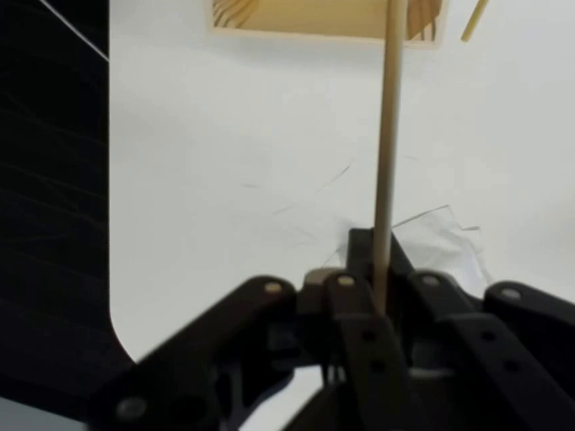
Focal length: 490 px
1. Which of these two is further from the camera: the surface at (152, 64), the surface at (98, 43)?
The surface at (98, 43) is further away.
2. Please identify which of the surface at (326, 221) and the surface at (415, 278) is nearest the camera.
I'd say the surface at (415, 278).
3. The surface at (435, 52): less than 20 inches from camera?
yes
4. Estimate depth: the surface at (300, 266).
I'd estimate 18.4 inches.
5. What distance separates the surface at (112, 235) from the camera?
Approximately 18.8 inches.
